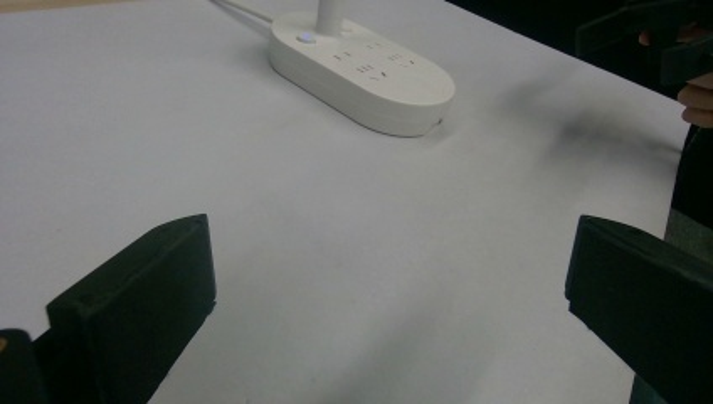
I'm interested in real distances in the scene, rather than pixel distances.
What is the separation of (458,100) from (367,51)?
0.10 meters

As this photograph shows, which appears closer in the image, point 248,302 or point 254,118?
point 248,302

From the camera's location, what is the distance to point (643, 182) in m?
0.31

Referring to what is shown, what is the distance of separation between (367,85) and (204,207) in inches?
5.86

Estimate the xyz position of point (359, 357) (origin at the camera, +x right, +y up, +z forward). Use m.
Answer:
(0.002, -0.070, 0.162)

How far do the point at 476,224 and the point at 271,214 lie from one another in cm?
13.0

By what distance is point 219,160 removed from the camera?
232mm

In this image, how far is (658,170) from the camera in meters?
0.33

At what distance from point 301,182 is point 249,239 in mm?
55

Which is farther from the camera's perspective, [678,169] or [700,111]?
[678,169]

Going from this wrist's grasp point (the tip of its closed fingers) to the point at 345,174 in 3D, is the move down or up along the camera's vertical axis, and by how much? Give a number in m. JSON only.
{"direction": "up", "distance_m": 0.025}

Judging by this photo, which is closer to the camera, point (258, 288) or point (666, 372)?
point (666, 372)

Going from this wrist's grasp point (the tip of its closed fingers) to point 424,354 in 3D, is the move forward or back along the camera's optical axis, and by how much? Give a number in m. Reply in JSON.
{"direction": "forward", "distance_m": 0.056}

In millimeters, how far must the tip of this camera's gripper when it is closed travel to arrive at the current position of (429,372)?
90

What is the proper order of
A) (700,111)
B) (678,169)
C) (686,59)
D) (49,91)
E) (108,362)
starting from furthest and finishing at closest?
1. (678,169)
2. (700,111)
3. (49,91)
4. (686,59)
5. (108,362)

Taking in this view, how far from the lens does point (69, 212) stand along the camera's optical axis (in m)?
0.18

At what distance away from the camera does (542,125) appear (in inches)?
13.83

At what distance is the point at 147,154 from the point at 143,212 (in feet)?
0.16

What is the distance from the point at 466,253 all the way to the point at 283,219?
11.0 centimetres

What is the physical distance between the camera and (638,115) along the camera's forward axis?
0.41 meters

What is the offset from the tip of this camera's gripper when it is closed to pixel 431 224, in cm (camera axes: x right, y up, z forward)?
(3.7, -0.8, 11.6)

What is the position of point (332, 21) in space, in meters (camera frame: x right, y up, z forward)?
(-0.019, 0.155, 0.311)

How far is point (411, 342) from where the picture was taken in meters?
0.17

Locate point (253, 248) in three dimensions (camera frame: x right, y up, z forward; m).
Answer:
(-0.053, -0.025, 0.191)

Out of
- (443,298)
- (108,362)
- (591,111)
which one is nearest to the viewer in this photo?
(108,362)

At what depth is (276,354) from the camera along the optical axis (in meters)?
0.16

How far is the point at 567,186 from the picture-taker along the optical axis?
0.946 feet
